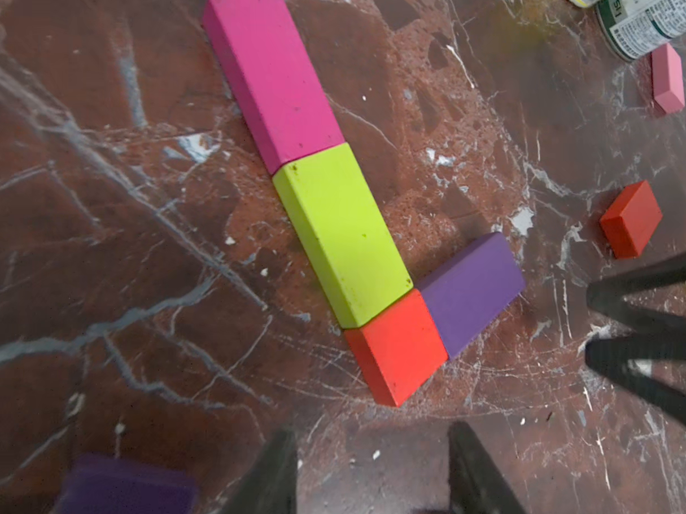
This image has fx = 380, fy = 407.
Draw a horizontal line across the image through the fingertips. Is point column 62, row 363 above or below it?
above
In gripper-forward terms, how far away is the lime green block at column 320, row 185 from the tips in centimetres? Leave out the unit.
6.6
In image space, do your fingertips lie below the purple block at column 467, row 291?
yes
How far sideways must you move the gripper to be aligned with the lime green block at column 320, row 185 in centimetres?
left by 1.8
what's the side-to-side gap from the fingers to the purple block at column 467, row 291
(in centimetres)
right by 4.1
